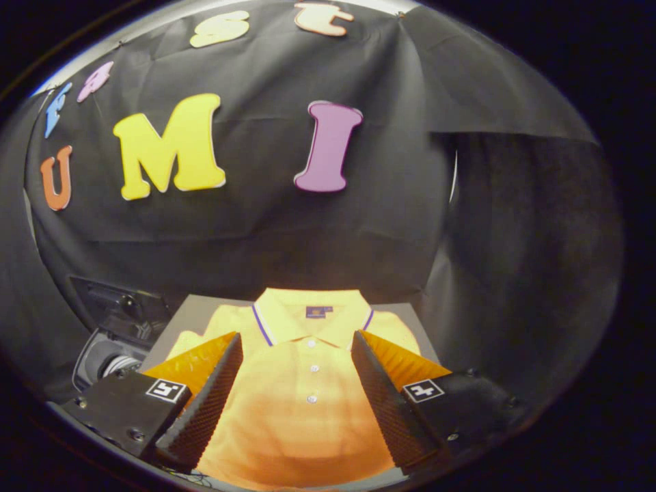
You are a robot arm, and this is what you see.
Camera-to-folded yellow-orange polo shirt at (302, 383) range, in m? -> About 0.155m.
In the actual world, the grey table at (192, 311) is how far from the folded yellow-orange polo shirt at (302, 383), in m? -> About 0.224m.
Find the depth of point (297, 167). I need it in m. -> About 0.525m.
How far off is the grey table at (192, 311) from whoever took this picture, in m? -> About 0.277m.
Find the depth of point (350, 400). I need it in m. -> About 0.141m.
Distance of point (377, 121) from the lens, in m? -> About 0.475m.
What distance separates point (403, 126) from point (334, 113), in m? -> About 0.185m.
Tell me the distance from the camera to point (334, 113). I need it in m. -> About 0.459m.
